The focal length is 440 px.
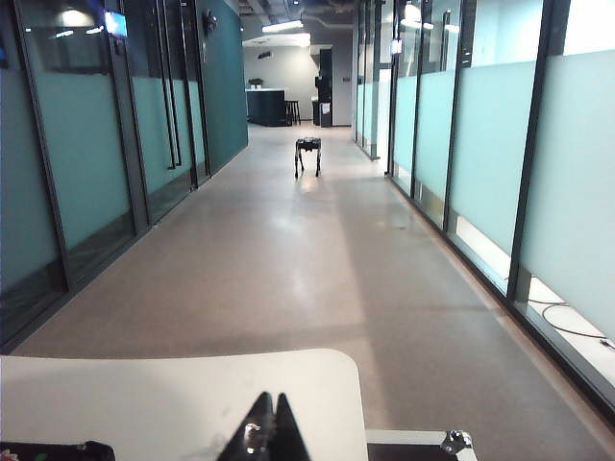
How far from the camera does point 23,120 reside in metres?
1.962

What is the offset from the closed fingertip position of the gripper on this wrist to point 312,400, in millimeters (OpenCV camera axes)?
(9, 167, 425)

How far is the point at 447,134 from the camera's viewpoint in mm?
3011

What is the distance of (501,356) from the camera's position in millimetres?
1766

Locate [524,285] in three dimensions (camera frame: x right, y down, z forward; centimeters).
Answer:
(99.2, 26.6, 206.3)

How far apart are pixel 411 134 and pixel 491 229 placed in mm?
1826

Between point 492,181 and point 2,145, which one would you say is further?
point 492,181

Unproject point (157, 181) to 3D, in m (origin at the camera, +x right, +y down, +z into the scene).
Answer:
(-1.280, -0.395, 3.596)

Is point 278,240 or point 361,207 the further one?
point 361,207

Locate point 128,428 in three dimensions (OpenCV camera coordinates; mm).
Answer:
(-204, 221, 485)

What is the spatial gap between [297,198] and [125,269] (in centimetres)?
193.4

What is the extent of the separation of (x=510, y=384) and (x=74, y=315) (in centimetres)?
197.6

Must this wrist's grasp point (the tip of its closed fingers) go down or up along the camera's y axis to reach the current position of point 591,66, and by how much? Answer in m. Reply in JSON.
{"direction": "up", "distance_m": 0.592}

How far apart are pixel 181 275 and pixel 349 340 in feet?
3.915

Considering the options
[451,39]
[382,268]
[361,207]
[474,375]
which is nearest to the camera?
[474,375]

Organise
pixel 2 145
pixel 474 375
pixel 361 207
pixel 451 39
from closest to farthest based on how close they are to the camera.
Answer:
pixel 474 375 < pixel 2 145 < pixel 451 39 < pixel 361 207

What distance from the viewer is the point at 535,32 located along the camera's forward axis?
189.9 centimetres

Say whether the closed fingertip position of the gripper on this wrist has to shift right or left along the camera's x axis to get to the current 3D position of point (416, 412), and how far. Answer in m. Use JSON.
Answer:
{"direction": "right", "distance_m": 0.355}

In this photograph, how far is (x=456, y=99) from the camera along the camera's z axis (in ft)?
9.196

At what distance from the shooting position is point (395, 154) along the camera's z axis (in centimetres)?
469.5

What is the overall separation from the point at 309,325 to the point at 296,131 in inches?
200.43

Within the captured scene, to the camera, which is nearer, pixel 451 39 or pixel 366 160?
pixel 451 39

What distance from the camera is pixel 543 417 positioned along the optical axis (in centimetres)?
143.9

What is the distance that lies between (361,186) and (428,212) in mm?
1281

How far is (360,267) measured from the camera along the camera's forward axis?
105.02 inches

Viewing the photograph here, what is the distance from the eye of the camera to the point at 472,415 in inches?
57.25

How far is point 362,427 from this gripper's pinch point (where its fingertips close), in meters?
0.430
